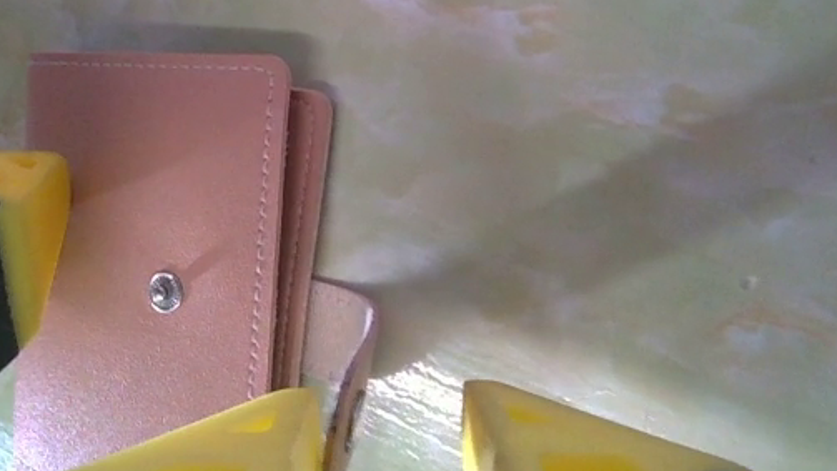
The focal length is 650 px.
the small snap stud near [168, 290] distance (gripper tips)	7.2 centimeters
